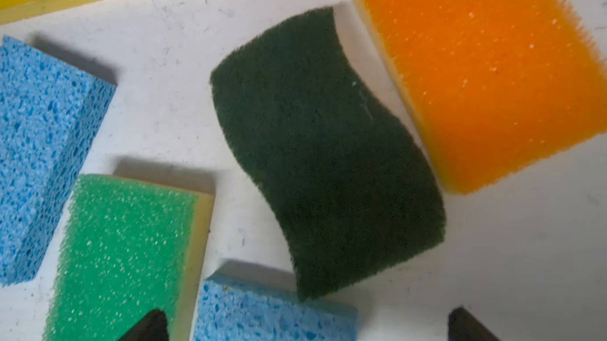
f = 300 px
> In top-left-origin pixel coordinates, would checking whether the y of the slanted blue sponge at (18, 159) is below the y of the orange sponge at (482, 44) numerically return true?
no
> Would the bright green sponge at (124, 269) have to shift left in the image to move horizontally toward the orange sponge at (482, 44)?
no
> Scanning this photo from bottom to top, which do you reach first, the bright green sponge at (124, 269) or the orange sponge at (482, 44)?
the bright green sponge
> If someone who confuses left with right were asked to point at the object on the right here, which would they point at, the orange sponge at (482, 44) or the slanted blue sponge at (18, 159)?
the slanted blue sponge
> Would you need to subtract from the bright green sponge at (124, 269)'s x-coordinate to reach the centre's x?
no
